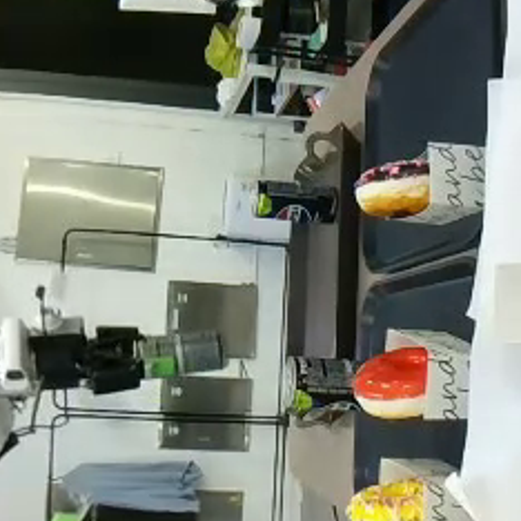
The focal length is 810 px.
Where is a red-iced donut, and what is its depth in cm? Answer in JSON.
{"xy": [390, 384], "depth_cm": 64.9}
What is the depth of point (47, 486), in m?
4.375
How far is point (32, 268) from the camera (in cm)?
462.2
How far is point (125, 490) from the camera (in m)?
4.453
